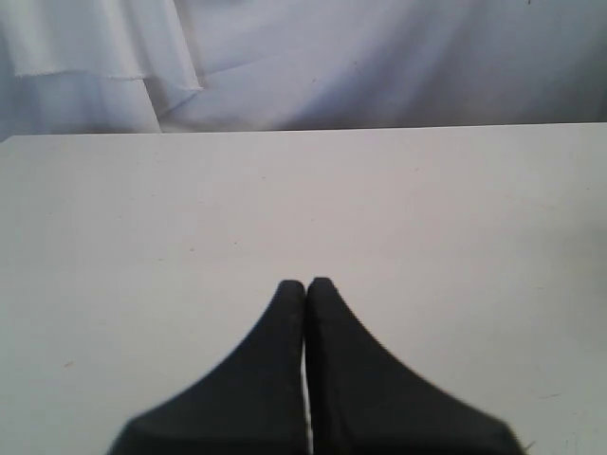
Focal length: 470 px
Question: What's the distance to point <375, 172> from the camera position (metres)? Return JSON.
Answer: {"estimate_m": 0.573}

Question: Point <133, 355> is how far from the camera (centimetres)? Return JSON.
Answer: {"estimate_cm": 34.9}

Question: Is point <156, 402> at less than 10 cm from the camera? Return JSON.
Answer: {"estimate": false}

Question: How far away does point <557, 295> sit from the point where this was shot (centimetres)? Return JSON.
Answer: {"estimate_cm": 37.6}

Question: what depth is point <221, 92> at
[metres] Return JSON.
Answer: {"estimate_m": 0.838}

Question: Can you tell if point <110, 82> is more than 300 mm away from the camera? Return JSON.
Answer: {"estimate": true}

